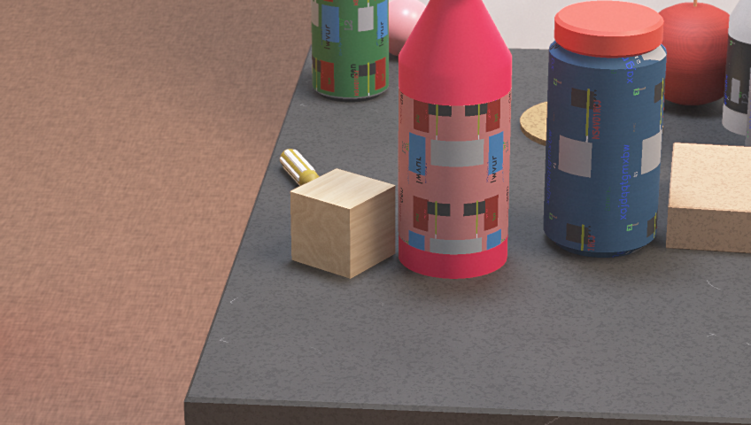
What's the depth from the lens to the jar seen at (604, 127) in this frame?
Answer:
Its depth is about 1.132m.
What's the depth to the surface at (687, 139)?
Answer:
Estimated at 1.339m.
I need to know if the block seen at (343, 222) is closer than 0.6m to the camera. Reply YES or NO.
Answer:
NO
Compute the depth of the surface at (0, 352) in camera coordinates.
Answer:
The camera is 2.795m from the surface at (0, 352).
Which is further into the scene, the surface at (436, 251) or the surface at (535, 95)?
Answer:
My answer is the surface at (535, 95).
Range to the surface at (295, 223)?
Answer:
The camera is 1.158m from the surface at (295, 223).
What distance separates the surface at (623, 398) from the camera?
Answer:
Estimated at 1.016m.
